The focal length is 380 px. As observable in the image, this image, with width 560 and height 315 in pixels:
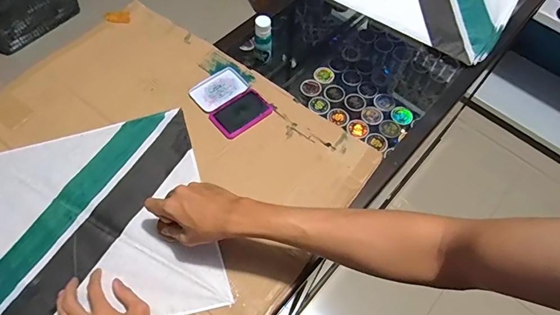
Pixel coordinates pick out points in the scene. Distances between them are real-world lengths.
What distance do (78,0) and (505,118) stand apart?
91.30 inches

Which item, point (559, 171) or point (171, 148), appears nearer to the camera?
point (171, 148)

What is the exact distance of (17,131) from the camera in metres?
0.660

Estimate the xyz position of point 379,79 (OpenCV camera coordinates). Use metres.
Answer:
(0.275, -0.216, 1.047)

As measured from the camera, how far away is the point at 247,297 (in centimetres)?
53.5

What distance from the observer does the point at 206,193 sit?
49.9 cm

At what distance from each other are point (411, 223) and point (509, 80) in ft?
6.038

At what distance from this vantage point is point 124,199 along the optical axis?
1.962 feet

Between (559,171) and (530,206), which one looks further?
(530,206)

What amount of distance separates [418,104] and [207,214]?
0.884 m

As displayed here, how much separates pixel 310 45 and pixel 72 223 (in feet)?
3.884

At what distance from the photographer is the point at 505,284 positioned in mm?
328

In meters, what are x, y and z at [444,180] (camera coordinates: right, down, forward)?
(1.046, 0.145, 2.418)

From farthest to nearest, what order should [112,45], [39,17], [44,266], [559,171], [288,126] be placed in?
1. [39,17]
2. [559,171]
3. [112,45]
4. [288,126]
5. [44,266]

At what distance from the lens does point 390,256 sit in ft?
1.339

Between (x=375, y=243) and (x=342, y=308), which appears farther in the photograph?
(x=342, y=308)

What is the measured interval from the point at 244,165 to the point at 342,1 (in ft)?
1.522

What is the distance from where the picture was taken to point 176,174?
0.617 metres

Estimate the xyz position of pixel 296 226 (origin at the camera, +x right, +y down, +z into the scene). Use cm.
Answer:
(1.9, 8.1, 44.5)

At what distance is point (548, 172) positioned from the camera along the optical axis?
5.768 ft

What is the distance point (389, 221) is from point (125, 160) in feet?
1.441

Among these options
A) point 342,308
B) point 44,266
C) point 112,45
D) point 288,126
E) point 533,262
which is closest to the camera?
point 533,262

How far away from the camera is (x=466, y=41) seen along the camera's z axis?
78.3 cm
